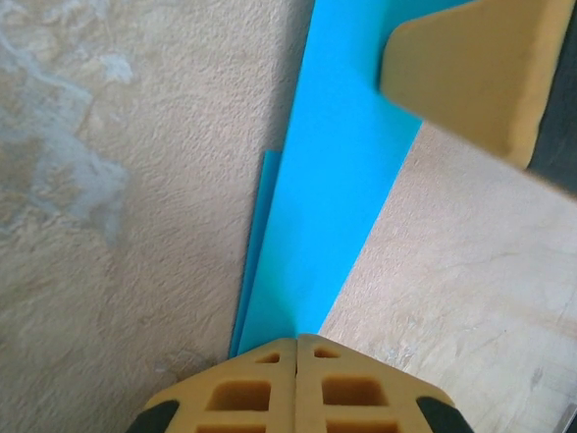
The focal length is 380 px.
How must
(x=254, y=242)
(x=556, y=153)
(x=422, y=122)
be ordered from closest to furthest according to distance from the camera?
1. (x=556, y=153)
2. (x=254, y=242)
3. (x=422, y=122)

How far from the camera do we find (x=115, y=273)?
0.064m

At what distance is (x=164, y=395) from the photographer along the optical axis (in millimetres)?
66

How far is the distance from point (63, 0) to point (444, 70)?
65 millimetres

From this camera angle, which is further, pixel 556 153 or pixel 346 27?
pixel 346 27

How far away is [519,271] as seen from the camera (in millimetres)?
197

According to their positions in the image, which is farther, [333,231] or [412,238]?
[412,238]

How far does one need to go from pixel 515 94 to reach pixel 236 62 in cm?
4.8

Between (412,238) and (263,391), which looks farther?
(412,238)

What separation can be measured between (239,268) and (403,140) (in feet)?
0.190

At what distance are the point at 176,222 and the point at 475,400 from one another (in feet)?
0.615

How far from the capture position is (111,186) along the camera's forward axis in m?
0.061

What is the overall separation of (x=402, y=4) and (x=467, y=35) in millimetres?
31

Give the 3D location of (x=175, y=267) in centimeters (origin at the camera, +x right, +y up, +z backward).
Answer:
(-2.1, -0.9, -7.1)

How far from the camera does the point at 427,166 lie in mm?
121

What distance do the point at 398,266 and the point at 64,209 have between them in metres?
0.095

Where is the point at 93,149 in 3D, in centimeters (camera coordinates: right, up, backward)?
(-3.0, 1.0, -5.9)

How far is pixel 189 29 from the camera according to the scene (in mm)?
65

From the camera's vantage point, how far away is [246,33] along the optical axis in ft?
0.235

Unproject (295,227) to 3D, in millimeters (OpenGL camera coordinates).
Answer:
(2, -2, -86)

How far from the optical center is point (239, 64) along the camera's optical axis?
7.2cm

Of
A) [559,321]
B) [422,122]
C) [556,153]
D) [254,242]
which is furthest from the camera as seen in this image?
[559,321]

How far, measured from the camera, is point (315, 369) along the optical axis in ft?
0.241
